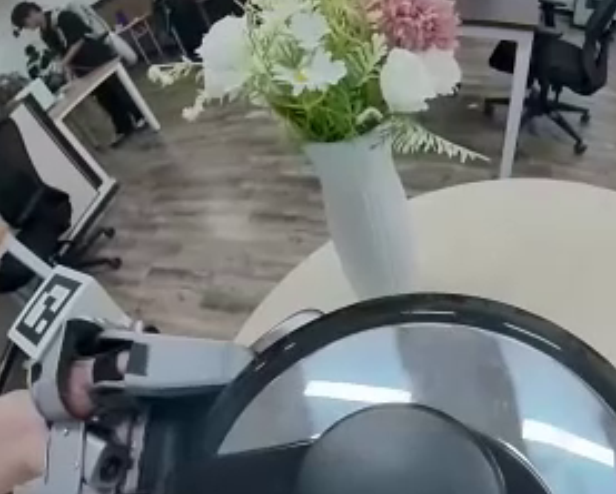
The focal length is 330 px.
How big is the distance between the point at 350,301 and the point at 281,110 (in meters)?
0.270

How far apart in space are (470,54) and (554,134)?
147.0 cm

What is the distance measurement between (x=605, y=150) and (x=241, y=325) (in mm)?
2219

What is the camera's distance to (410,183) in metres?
1.738

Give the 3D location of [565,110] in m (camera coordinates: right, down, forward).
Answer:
(1.462, -0.959, 1.703)

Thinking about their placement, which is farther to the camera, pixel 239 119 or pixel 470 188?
pixel 239 119

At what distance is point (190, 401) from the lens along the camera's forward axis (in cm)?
21.1

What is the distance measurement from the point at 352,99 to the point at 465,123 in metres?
2.122

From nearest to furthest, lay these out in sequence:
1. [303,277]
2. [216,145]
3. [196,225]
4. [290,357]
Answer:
[290,357] < [303,277] < [196,225] < [216,145]

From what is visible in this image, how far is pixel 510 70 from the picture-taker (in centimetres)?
155.2

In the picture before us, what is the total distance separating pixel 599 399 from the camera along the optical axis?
0.315ft

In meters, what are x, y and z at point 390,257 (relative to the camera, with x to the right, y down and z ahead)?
(0.083, 0.008, 0.343)

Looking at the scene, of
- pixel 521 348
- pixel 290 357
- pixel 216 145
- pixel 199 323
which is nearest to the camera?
pixel 521 348

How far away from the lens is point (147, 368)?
0.187 meters

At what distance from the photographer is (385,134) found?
0.798 feet

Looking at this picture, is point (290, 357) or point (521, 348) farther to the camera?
point (290, 357)

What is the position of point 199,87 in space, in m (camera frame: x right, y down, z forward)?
(-1.240, -1.778, 3.918)

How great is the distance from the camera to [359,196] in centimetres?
30.0

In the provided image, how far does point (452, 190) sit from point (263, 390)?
485mm

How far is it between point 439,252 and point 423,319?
339mm

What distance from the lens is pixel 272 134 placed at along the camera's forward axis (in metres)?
2.529

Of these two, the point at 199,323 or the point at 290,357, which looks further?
the point at 199,323

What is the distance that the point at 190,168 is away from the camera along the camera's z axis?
2.598 metres
